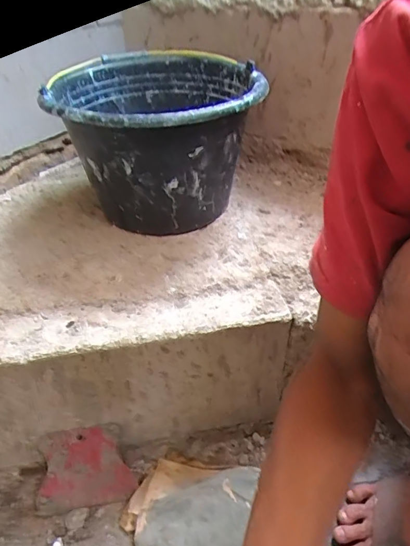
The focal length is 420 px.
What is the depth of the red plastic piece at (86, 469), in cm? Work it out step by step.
Endpoints: (40, 485), (138, 485)
Physical size ≈ 12.3 cm
Size in the image = 138 − 40 = 98 px
Distance from the camera = focal length × physical size / size in the image = 420 × 12.3 / 98 = 52.7 cm
